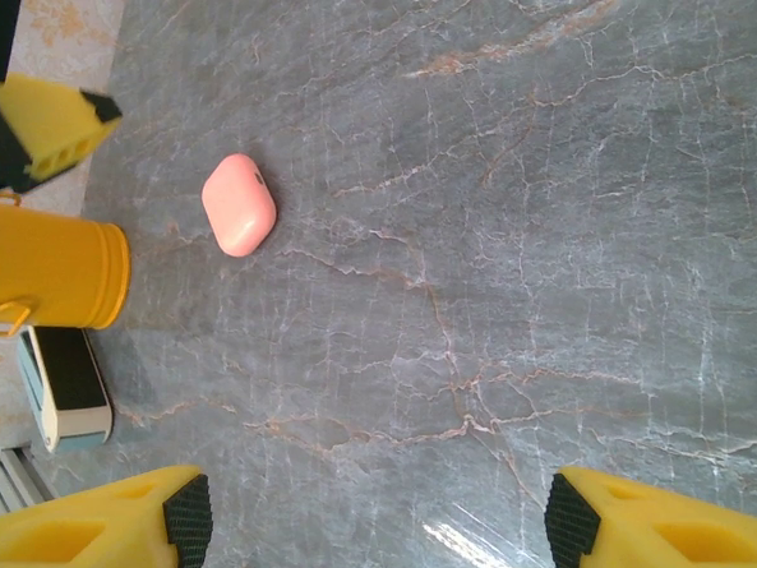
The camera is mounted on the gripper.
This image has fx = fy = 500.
> Which side should I shove the yellow cup from, left or right, so it slides out of the frame across the closer side edge?
right
> Is the strip of image to the left of the yellow cup wider than the strip to its right?
no
